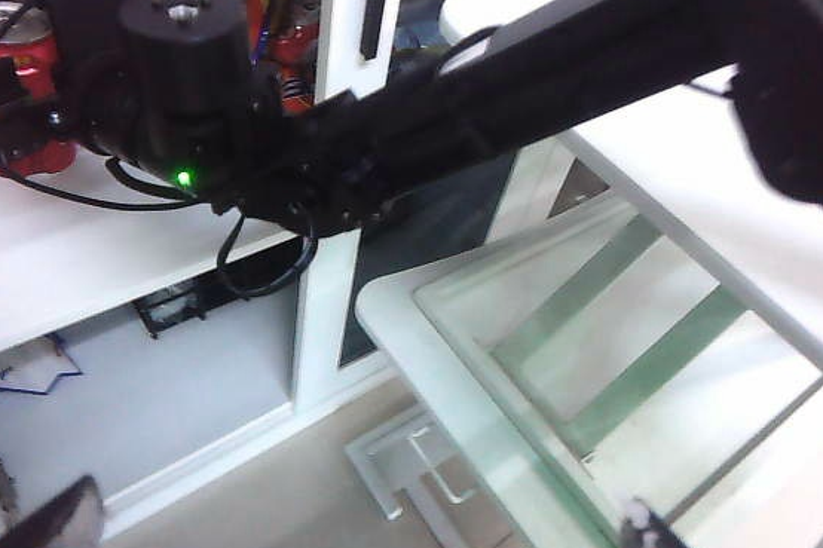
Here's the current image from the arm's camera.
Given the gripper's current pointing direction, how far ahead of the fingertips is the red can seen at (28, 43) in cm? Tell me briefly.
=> 34.1 cm from the fingertips.
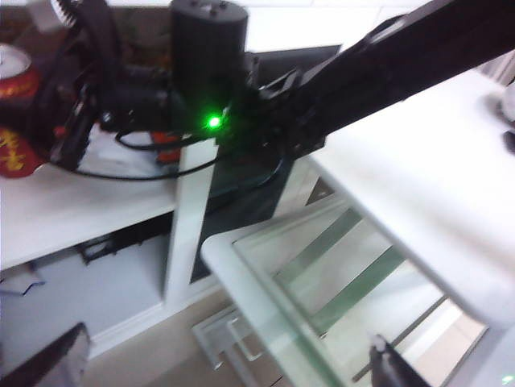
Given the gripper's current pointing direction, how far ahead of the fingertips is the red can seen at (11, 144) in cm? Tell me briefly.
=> 23.2 cm from the fingertips.
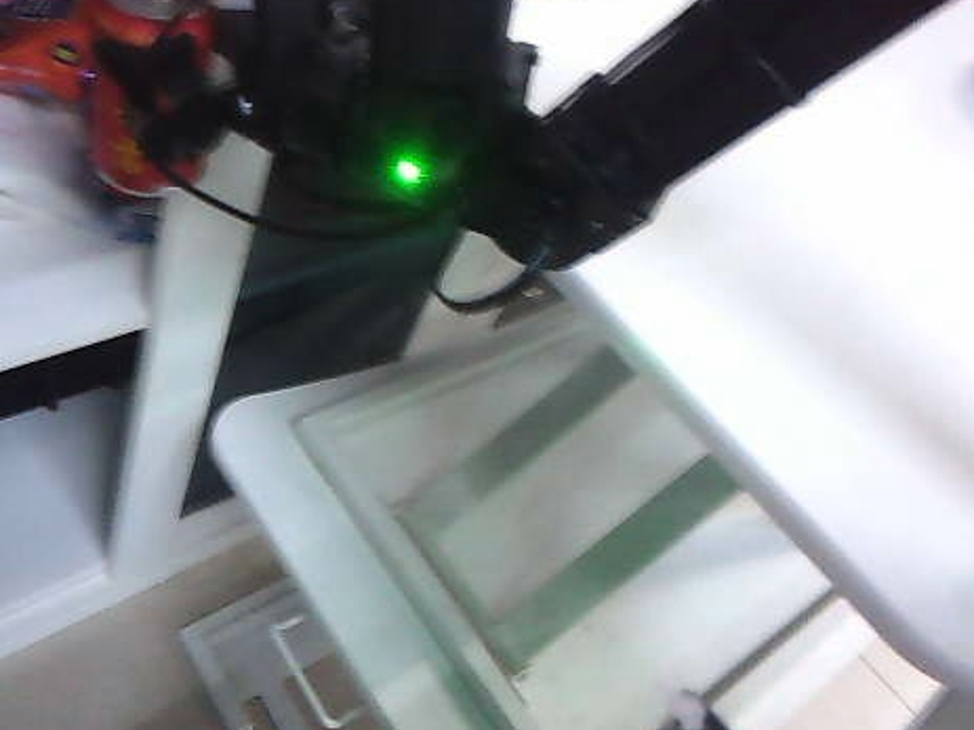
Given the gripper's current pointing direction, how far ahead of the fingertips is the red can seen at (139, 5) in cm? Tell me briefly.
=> 43.3 cm from the fingertips.
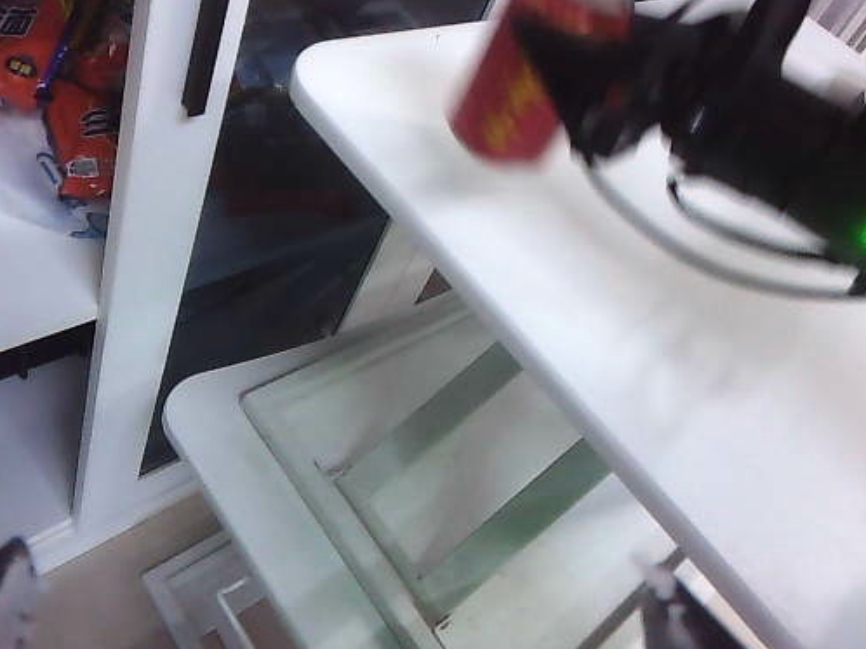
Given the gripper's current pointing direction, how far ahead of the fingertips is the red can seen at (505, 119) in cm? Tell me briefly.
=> 32.9 cm from the fingertips.
